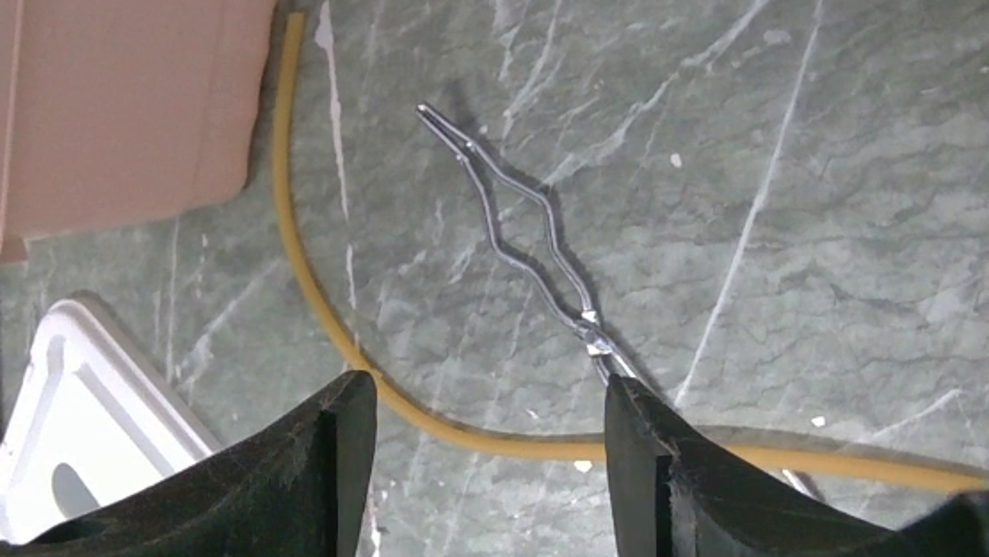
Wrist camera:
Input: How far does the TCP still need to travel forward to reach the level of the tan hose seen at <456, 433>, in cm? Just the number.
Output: 9.6
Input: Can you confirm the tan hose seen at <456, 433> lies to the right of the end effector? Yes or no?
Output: No
